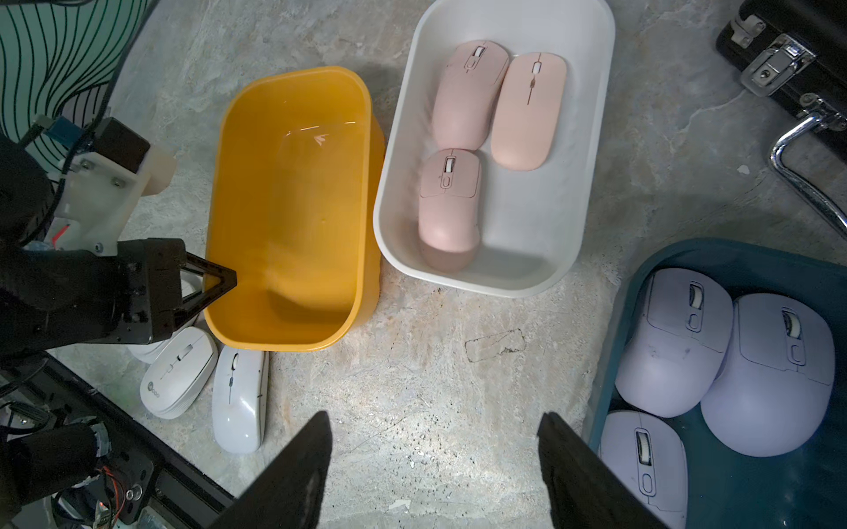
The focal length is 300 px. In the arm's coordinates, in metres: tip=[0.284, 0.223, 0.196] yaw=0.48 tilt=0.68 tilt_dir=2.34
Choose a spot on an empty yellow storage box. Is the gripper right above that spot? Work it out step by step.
Empty yellow storage box: pixel (293, 206)
Spot straight below the gripper: (475, 361)
Gap right in the picture: about -0.208 m
Gap up in the picture: about 0.155 m
Picture right, in the arm's axes = (cos(yaw), sin(yaw)) = (cos(0.48), sin(0.48)) = (0.887, 0.462)
Picture up, in the arm's axes = (-sin(yaw), cos(yaw)) = (-0.462, 0.887)
Move = gap right * picture right + gap up * picture up = -0.208 * (0.887, 0.462) + 0.155 * (-0.462, 0.887) = (-0.256, 0.041) m
Target = tip + move = (0.284, 0.223) + (-0.256, 0.041) = (0.028, 0.264) m
Length of the move = sqrt((-0.256)^2 + 0.041^2) = 0.259 m
Lined up (within 0.02 m)? 0.259 >= 0.02, so no
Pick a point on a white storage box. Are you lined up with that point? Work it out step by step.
White storage box: pixel (526, 257)
Spot straight below the gripper: (475, 361)
Gap right in the picture: about 0.049 m
Gap up in the picture: about 0.090 m
Picture right, in the arm's axes = (cos(yaw), sin(yaw)) = (cos(0.48), sin(0.48)) = (0.887, 0.462)
Picture up, in the arm's axes = (-sin(yaw), cos(yaw)) = (-0.462, 0.887)
Move = gap right * picture right + gap up * picture up = 0.049 * (0.887, 0.462) + 0.090 * (-0.462, 0.887) = (0.002, 0.102) m
Target = tip + move = (0.284, 0.223) + (0.002, 0.102) = (0.286, 0.325) m
Length of the move = sqrt(0.002^2 + 0.102^2) = 0.102 m
Lined up (within 0.02 m)? 0.102 >= 0.02, so no
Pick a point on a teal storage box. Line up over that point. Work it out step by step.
Teal storage box: pixel (688, 257)
Spot straight below the gripper: (475, 361)
Gap right in the picture: about 0.156 m
Gap up in the picture: about 0.078 m
Picture right, in the arm's axes = (cos(yaw), sin(yaw)) = (cos(0.48), sin(0.48)) = (0.887, 0.462)
Picture up, in the arm's axes = (-sin(yaw), cos(yaw)) = (-0.462, 0.887)
Move = gap right * picture right + gap up * picture up = 0.156 * (0.887, 0.462) + 0.078 * (-0.462, 0.887) = (0.102, 0.141) m
Target = tip + move = (0.284, 0.223) + (0.102, 0.141) = (0.386, 0.364) m
Length of the move = sqrt(0.102^2 + 0.141^2) = 0.174 m
Lined up to begin with (within 0.02 m)? 0.174 >= 0.02, so no
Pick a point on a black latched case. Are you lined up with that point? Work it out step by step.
Black latched case: pixel (779, 60)
Spot straight below the gripper: (475, 361)
Gap right in the picture: about 0.235 m
Gap up in the picture: about 0.218 m
Picture right, in the arm's axes = (cos(yaw), sin(yaw)) = (cos(0.48), sin(0.48)) = (0.887, 0.462)
Picture up, in the arm's axes = (-sin(yaw), cos(yaw)) = (-0.462, 0.887)
Move = gap right * picture right + gap up * picture up = 0.235 * (0.887, 0.462) + 0.218 * (-0.462, 0.887) = (0.108, 0.302) m
Target = tip + move = (0.284, 0.223) + (0.108, 0.302) = (0.392, 0.525) m
Length of the move = sqrt(0.108^2 + 0.302^2) = 0.321 m
Lined up (within 0.02 m)? 0.321 >= 0.02, so no
